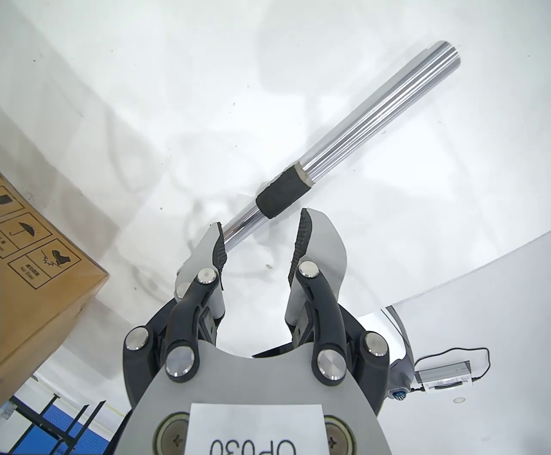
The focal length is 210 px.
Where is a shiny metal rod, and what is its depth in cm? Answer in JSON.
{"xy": [365, 116], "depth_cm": 10.8}
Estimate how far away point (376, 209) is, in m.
0.134
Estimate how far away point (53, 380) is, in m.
0.432
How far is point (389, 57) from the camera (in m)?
0.099
